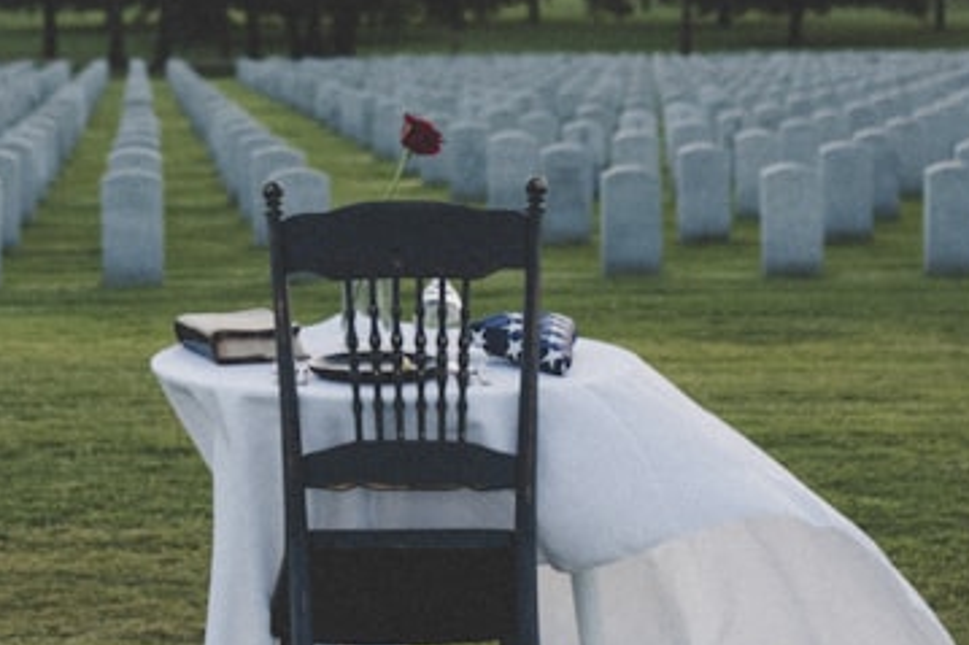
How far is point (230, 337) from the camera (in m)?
5.383
